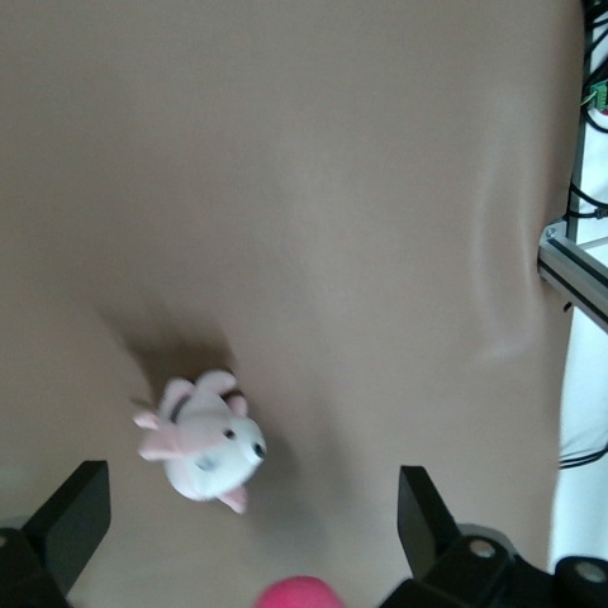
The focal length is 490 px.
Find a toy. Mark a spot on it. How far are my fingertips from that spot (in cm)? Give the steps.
Where the fingertips would meet: at (254, 495), depth ≈ 16.4 cm
Toy: at (209, 446), depth ≈ 55.6 cm
Ahead = object depth − fingertip depth = 55.6 − 16.4 = 39.2 cm
Right of the fingertips ≈ -7.5 cm
Down from the fingertips ≈ 9.3 cm
Total distance = √(ahead² + right² + down²) = √(39.2² + (-7.5)² + 9.3²) = 41.0 cm
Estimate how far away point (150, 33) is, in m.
0.43
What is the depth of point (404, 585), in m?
0.09
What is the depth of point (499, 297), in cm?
63.8
